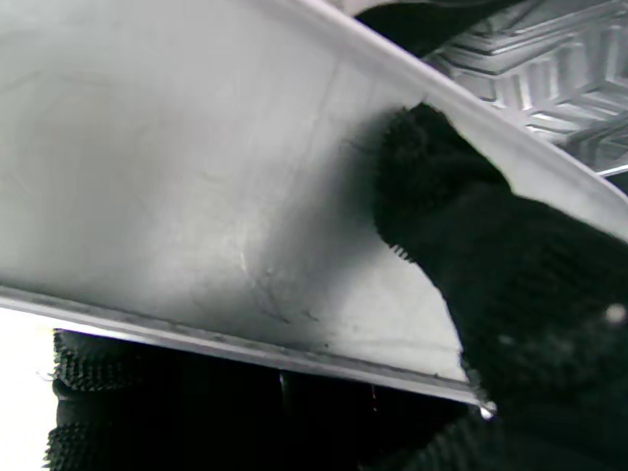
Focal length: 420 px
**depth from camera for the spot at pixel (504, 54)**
approximately 0.251 meters

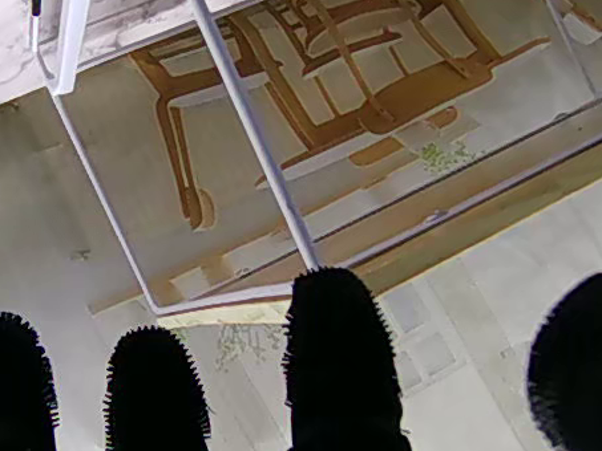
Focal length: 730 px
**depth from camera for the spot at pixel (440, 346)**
approximately 0.772 meters

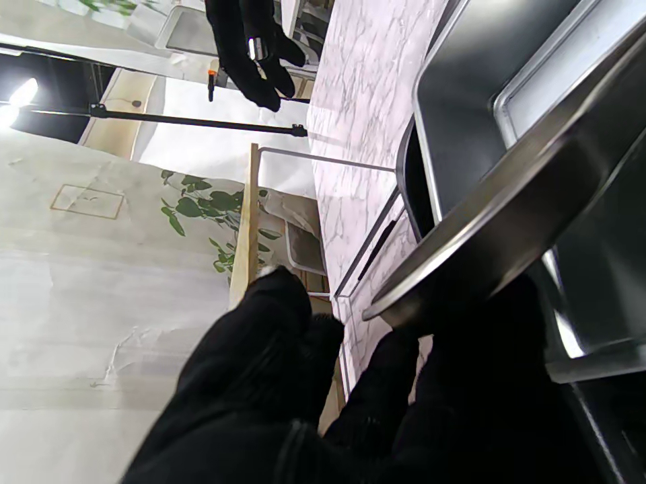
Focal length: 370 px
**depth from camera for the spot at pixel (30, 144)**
approximately 0.898 meters

